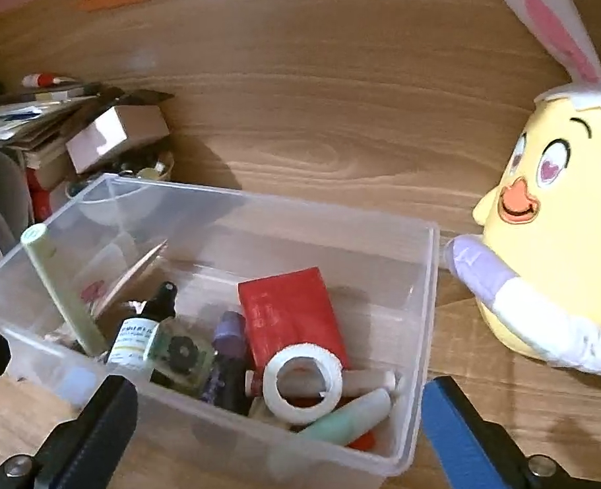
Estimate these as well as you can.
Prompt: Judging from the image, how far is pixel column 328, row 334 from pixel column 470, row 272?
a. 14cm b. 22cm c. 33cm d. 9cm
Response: d. 9cm

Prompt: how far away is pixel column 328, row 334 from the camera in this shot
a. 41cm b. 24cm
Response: b. 24cm

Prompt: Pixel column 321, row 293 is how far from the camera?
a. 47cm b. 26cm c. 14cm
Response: b. 26cm

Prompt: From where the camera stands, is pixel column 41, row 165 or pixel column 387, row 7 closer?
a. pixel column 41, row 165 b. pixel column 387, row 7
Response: b. pixel column 387, row 7

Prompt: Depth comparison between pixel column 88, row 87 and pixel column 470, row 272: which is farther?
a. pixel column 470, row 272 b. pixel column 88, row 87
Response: b. pixel column 88, row 87

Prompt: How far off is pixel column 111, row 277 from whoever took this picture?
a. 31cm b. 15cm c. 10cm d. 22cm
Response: a. 31cm

